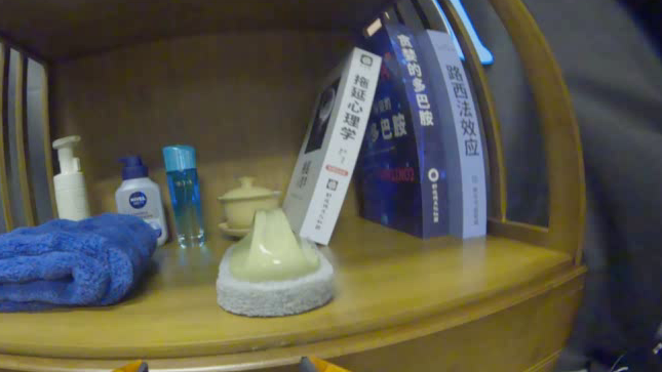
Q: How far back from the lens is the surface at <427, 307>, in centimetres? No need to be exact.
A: The depth is 17 centimetres.
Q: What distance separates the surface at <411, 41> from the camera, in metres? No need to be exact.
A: Roughly 0.35 metres from the viewpoint.
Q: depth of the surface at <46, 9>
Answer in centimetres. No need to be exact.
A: I'd say 25 centimetres.
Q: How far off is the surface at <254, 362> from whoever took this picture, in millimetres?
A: 128 millimetres or so.
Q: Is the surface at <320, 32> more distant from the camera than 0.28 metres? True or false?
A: True.
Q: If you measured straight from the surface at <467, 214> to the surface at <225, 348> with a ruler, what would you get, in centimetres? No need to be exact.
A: That's roughly 28 centimetres.
